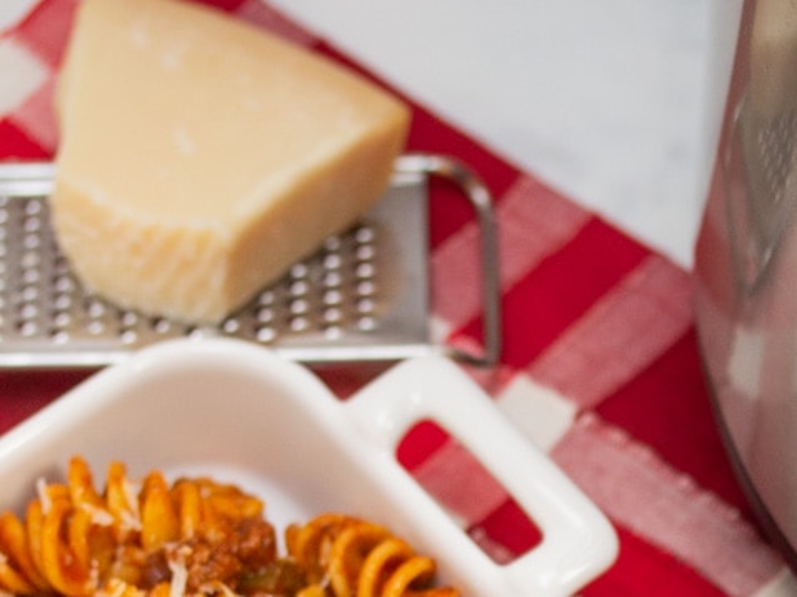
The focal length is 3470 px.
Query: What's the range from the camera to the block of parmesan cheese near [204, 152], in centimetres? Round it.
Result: It's roughly 84 cm from the lens.
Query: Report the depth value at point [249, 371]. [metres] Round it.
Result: Maybe 0.81 m.
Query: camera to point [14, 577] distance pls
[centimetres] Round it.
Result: Roughly 78 cm from the viewpoint.
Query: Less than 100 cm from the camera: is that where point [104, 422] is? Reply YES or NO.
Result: YES.
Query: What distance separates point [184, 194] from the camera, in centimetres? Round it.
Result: About 84 cm.
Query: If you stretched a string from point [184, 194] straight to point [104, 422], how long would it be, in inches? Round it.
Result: approx 3 in
